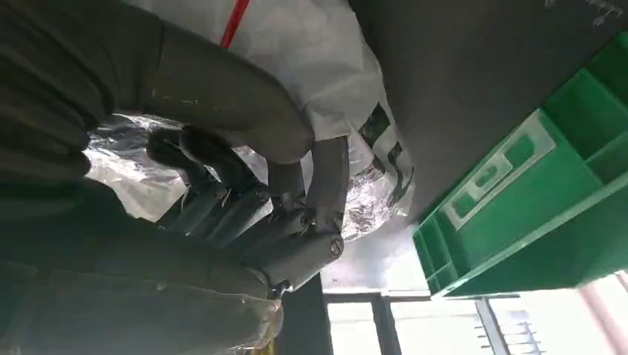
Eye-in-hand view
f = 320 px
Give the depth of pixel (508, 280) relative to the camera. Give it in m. It's roughly 0.480 metres from the lens.
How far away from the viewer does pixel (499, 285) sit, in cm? Around 47.3 centimetres.
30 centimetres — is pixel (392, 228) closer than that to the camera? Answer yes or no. no
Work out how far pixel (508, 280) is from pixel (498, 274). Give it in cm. My estimate is 1.9 centimetres.
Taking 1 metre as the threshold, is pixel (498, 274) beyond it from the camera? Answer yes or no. no
